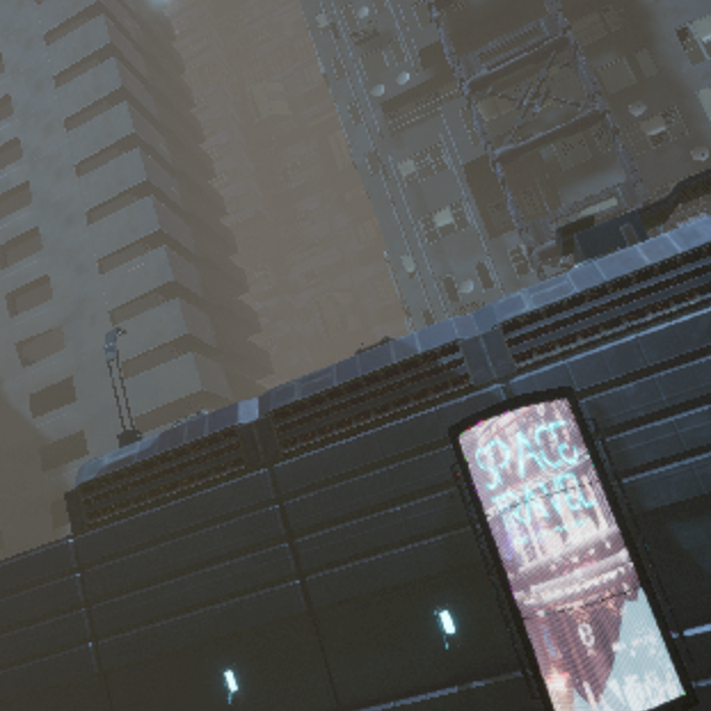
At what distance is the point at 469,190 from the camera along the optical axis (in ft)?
110

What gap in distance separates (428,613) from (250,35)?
3087 inches

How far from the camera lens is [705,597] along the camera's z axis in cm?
1500

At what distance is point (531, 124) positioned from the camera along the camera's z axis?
105 ft

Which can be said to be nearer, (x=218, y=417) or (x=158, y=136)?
(x=218, y=417)

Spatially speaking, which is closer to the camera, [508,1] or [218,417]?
[218,417]

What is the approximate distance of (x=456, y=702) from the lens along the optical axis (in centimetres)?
1547

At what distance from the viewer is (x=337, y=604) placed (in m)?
16.7

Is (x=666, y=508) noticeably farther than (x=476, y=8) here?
No

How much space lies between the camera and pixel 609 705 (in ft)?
48.4

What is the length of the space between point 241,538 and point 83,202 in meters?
27.8

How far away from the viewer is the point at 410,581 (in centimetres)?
1635

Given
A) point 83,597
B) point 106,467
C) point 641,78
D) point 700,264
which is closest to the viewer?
point 700,264

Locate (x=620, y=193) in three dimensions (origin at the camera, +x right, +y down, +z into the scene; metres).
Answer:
(9.75, -5.90, 29.13)

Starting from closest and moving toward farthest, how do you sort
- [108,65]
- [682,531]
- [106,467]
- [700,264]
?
[682,531], [700,264], [106,467], [108,65]

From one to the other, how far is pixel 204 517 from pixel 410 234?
22470mm

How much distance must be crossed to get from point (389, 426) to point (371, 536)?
8.51 feet

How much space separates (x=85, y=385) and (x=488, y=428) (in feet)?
85.8

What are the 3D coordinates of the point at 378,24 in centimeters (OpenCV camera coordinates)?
(86, -1564, 3674)

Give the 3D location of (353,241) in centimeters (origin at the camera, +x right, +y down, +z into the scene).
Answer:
(-57, -1036, 6986)

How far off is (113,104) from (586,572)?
120 feet

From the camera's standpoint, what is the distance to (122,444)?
22.2m

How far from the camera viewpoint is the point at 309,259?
71289 mm
